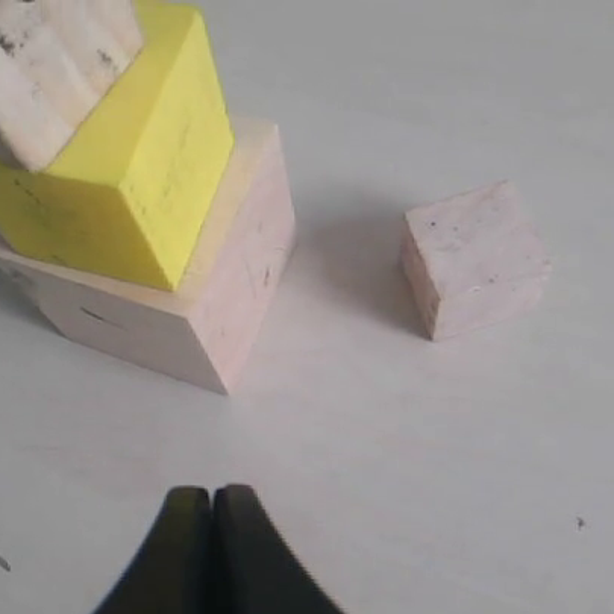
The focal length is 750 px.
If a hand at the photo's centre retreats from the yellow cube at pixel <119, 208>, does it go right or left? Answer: Right.
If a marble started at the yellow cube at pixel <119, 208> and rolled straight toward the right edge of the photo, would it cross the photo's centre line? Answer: Yes.
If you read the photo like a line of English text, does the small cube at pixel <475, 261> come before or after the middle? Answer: After.
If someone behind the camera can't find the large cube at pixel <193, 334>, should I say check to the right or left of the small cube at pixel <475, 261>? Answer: Left.
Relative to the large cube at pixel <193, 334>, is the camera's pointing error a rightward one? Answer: Yes.
